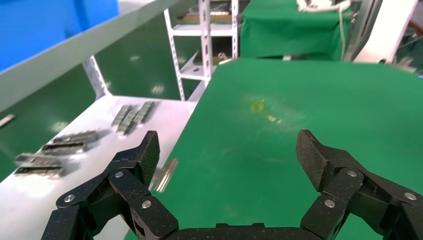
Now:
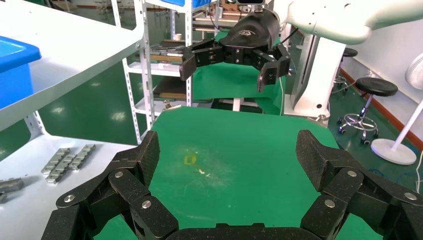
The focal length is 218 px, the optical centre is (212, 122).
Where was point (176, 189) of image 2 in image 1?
[248, 135]
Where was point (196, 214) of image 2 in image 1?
[273, 158]
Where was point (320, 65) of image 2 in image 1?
[389, 11]
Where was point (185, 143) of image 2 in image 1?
[248, 92]
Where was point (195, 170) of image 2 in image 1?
[265, 117]
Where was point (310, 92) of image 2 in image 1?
[372, 46]
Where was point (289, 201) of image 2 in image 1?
[378, 147]
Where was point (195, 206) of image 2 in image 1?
[271, 150]
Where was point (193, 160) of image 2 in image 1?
[261, 108]
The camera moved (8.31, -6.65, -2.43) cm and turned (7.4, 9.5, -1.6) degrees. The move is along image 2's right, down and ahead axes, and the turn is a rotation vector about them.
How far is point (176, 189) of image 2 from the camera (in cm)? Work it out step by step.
Match in image 1: (248, 135)
Lens distortion: small
With the camera's turn undone = (248, 135) rotated by (-7.4, -9.5, 1.6) degrees = (211, 164)
Disparity in x = 211 - 176 = 35 px
Pixels from centre = 211 - 212 = -1 px
Depth = (focal length * move right - pixels from centre * move ahead) / disparity = (218 * 8.31 - (-1) * (-2.43)) / 35 = (1811.58 - 2.43) / 35 = 1809.15 / 35 = 51.7 cm
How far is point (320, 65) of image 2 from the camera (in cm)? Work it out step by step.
Match in image 1: (389, 11)
Lens distortion: small
With the camera's turn undone = (389, 11) rotated by (-7.4, -9.5, 1.6) degrees = (331, 58)
Disparity in x = 331 - 320 = 11 px
Pixels from centre = 331 - 212 = 119 px
Depth = (focal length * move right - pixels from centre * move ahead) / disparity = (218 * 8.31 - 119 * (-2.43)) / 11 = (1811.58 - (-289.17)) / 11 = 2100.75 / 11 = 191.0 cm
